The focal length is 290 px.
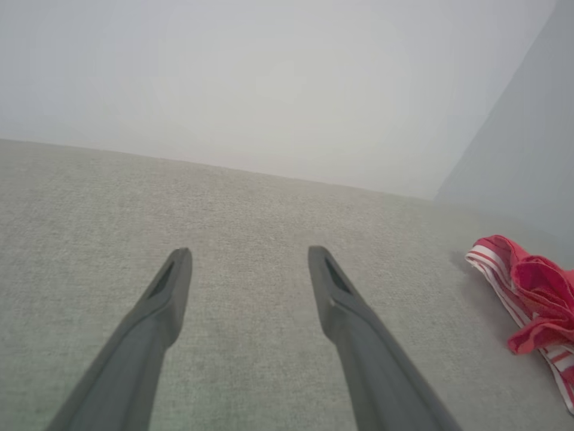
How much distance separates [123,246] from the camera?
0.22 metres

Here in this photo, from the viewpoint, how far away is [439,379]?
210 mm

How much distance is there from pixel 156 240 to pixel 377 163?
0.58 meters

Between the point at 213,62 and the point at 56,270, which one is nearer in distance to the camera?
the point at 56,270

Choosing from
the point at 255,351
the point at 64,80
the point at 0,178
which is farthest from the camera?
the point at 64,80

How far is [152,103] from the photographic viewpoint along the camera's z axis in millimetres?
490

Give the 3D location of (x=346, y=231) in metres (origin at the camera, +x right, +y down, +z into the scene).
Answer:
(0.063, 0.017, 0.323)

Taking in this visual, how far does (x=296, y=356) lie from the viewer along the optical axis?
0.616 ft

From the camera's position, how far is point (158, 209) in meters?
0.27

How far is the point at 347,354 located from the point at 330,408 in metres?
0.12

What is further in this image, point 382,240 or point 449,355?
point 382,240

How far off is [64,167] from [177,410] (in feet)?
0.92

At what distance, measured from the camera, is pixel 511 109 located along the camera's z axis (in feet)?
2.30

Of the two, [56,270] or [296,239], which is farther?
[296,239]

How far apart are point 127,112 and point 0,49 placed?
0.660 feet

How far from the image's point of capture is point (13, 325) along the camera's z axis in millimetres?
148

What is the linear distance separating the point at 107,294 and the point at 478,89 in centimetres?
78.4

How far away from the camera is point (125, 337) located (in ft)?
0.22

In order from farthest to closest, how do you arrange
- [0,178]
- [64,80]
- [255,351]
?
[64,80] → [0,178] → [255,351]

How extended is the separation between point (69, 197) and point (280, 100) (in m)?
0.41

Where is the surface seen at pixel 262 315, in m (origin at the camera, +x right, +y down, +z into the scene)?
(-0.017, 0.068, 0.203)

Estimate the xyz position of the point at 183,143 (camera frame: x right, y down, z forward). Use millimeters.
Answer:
(-200, -140, 546)

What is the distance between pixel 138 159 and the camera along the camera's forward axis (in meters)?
0.35
